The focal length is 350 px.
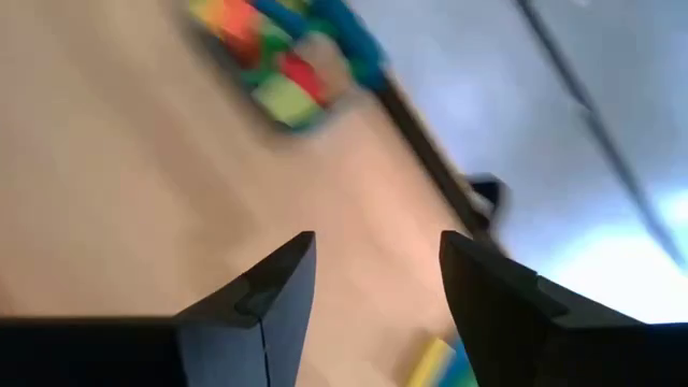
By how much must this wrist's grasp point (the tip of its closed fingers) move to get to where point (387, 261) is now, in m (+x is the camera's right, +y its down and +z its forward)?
(0.044, 0.065, 0.305)

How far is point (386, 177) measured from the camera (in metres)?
0.417

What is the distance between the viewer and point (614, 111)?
1676 mm

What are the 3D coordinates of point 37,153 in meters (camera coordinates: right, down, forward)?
(-0.288, -0.036, 0.326)

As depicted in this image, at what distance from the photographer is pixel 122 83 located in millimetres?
347

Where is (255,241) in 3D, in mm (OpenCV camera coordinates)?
(-93, 54, 375)

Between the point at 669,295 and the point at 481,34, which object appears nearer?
the point at 481,34

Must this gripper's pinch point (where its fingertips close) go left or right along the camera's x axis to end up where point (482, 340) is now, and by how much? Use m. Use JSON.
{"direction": "right", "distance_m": 0.023}

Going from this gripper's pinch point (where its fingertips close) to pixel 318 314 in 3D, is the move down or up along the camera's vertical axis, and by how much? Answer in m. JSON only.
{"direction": "down", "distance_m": 0.120}

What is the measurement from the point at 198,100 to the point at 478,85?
1374 millimetres

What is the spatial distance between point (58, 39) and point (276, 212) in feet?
0.883

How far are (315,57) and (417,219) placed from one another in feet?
0.724

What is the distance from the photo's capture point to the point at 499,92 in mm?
1498

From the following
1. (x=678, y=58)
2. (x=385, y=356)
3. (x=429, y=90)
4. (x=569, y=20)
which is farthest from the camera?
(x=678, y=58)

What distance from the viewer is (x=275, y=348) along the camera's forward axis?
0.219 feet

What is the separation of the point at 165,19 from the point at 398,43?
116.6 cm

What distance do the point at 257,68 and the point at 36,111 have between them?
21.4 centimetres

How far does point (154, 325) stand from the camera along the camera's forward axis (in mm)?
36

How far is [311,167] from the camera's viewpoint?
15.53 inches

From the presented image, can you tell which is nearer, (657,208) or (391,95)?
(391,95)

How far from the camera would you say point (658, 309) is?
1721 mm

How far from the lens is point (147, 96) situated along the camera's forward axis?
1.156 feet

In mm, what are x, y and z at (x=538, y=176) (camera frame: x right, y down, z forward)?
(874, -65, 1541)

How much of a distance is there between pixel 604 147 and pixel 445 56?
0.928 m

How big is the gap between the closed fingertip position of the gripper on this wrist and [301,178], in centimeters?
28.9

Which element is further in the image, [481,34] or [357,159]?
[481,34]

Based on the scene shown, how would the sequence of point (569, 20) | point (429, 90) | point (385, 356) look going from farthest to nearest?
1. point (569, 20)
2. point (429, 90)
3. point (385, 356)
